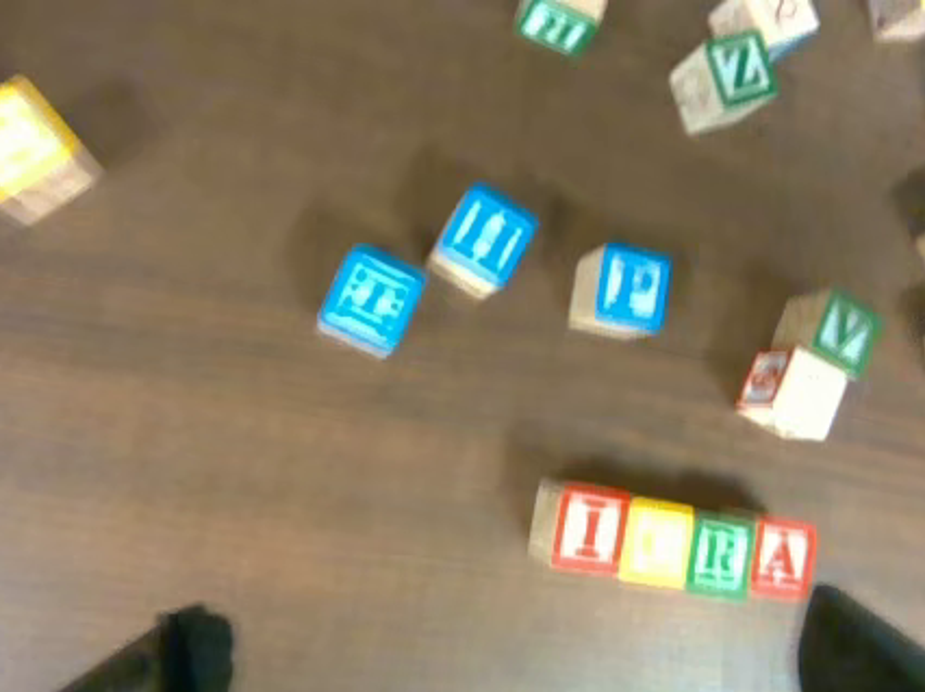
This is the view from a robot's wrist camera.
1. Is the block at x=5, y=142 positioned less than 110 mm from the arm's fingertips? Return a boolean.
false
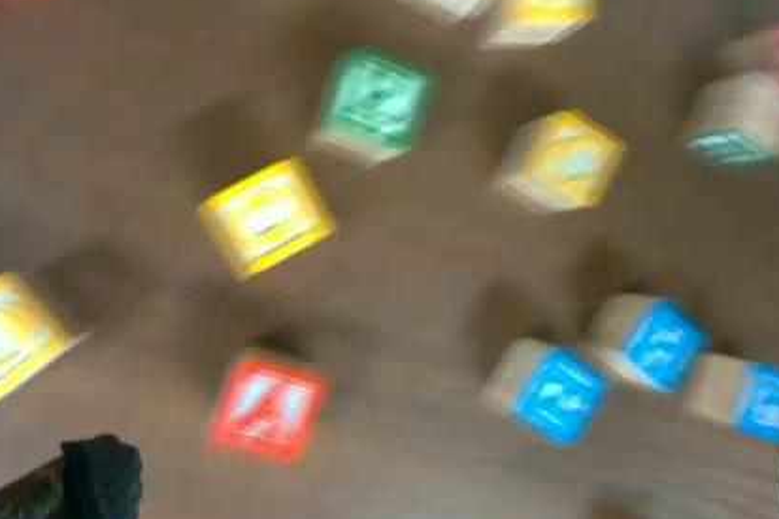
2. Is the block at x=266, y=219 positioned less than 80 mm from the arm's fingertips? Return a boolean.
false
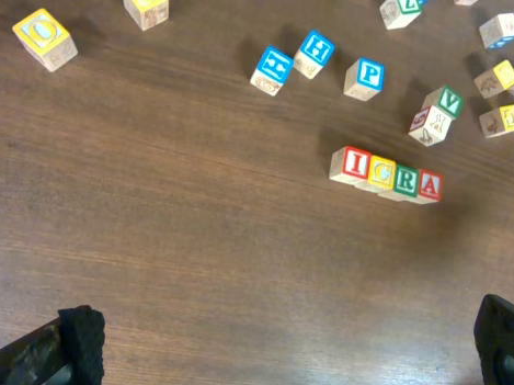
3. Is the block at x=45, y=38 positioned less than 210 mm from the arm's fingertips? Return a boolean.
false
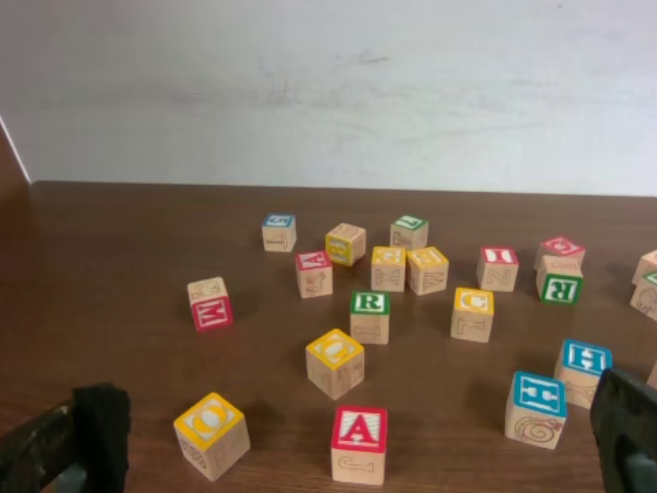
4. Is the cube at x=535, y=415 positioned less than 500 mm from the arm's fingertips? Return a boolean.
true
